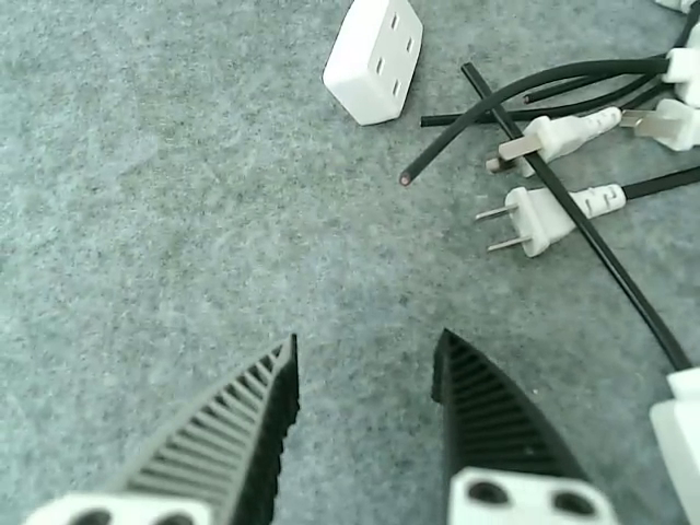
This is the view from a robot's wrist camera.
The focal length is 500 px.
(1) Depth reading at the spot at column 427, row 138?
Solution: 168 mm.
(2) how far away is the spot at column 551, row 127 from the camera in this shot
Solution: 142 mm.
(3) How far from the camera would you say the spot at column 544, row 148 is?
Solution: 144 mm.
